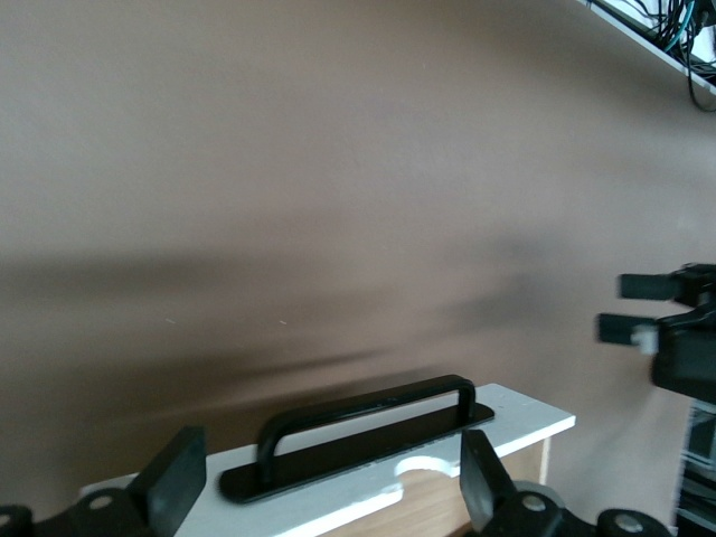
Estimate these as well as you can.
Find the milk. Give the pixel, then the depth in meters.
milk not found
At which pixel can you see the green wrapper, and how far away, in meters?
no green wrapper visible
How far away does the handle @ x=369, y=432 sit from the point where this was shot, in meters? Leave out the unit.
0.301
